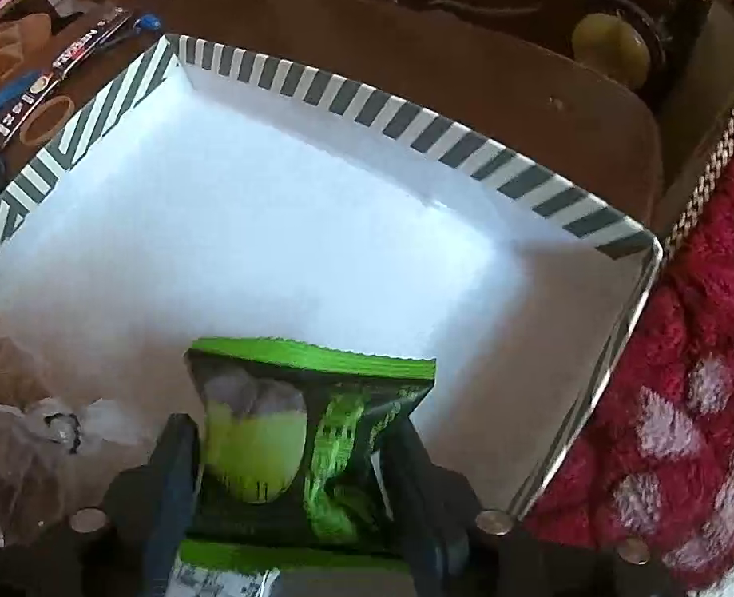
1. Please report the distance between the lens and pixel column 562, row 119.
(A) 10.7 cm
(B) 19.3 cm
B
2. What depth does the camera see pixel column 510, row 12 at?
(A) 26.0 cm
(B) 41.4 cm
B
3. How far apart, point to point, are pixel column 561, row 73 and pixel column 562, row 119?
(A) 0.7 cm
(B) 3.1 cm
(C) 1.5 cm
B
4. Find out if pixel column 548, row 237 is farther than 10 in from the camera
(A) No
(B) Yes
A
